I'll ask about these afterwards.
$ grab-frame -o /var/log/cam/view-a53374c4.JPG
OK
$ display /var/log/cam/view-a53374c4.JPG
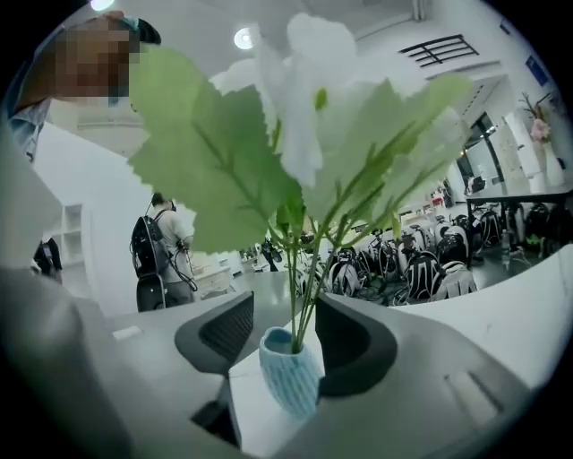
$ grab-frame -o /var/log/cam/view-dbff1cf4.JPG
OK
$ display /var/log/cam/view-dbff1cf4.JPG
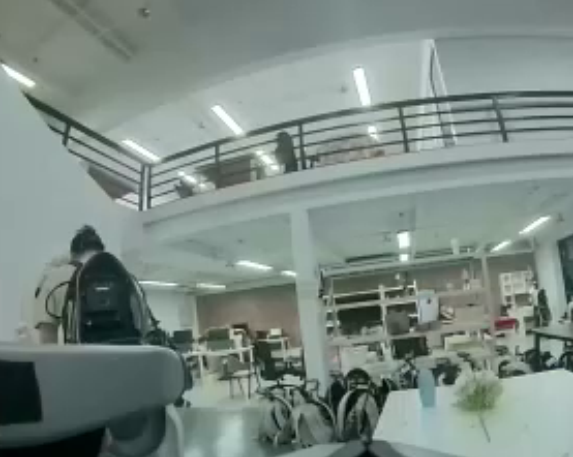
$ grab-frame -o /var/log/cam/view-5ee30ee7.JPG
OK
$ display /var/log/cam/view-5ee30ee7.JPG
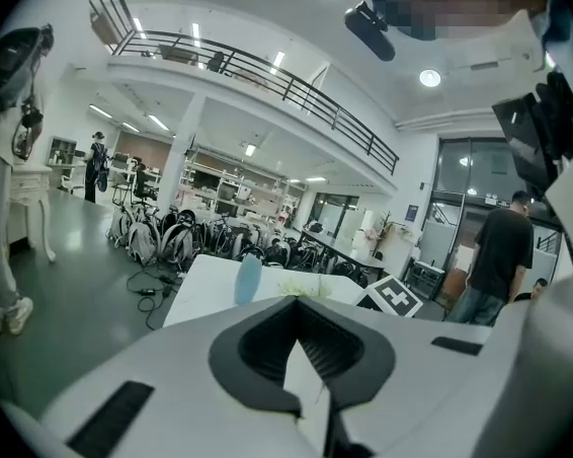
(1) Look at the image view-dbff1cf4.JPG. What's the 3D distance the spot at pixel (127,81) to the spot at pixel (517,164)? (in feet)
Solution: 19.5
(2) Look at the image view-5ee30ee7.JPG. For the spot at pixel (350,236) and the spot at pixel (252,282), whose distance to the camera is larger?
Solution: spot at pixel (350,236)
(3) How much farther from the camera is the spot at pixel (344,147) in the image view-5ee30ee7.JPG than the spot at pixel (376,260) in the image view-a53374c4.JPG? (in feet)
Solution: 4.7
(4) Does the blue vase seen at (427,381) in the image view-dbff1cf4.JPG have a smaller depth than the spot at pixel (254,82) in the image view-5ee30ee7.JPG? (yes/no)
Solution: Yes
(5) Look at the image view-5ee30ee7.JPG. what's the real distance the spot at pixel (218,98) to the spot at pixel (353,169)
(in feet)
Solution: 10.3
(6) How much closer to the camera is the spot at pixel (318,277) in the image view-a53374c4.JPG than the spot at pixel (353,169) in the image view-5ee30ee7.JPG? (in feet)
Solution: 5.8
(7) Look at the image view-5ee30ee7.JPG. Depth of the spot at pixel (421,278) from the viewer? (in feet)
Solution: 9.6
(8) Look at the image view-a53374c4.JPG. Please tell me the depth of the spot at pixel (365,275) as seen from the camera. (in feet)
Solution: 4.8
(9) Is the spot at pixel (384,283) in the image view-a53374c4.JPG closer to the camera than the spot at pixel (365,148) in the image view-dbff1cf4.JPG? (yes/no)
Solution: Yes
